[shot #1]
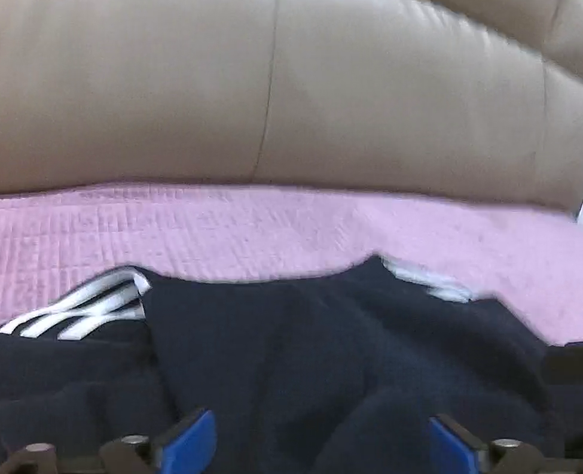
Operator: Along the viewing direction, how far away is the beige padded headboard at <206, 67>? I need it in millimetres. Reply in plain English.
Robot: The camera is 481 millimeters from the beige padded headboard at <206, 67>.
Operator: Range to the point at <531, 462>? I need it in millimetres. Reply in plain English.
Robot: I'd say 74 millimeters.
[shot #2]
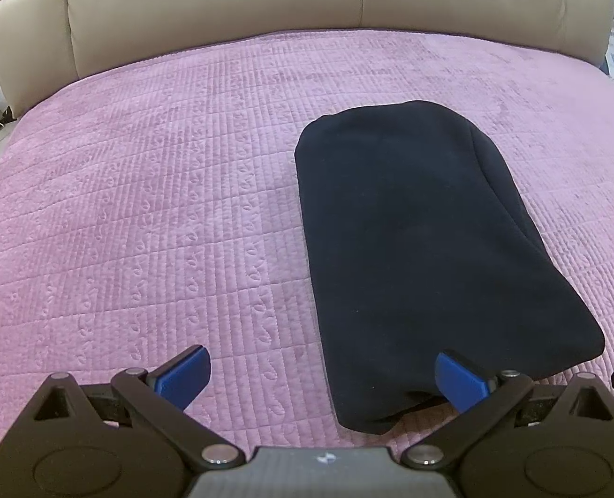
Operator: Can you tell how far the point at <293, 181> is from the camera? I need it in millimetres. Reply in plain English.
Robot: About 401 millimeters from the camera.
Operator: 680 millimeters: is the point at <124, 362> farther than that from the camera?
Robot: no
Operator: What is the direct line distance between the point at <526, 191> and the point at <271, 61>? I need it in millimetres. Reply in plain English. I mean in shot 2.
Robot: Somewhere around 489 millimeters.
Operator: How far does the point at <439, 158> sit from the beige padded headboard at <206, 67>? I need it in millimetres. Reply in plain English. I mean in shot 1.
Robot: Roughly 399 millimeters in a straight line.
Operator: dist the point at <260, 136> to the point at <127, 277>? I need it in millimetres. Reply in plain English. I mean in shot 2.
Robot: My estimate is 250 millimeters.
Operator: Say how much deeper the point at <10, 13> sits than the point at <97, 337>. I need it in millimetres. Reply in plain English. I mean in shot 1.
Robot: 80 millimeters farther.
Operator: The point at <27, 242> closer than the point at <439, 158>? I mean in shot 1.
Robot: yes
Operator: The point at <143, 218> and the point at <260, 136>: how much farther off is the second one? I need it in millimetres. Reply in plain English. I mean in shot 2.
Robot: It's 68 millimeters deeper.
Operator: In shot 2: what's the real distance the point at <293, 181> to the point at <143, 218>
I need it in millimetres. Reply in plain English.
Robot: That's roughly 183 millimeters.
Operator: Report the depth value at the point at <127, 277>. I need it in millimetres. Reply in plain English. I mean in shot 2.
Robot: Estimated at 343 millimeters.
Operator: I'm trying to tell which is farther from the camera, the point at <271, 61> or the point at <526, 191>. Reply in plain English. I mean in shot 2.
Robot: The point at <271, 61> is further away.
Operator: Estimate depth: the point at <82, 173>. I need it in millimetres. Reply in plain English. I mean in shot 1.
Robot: The depth is 468 millimeters.
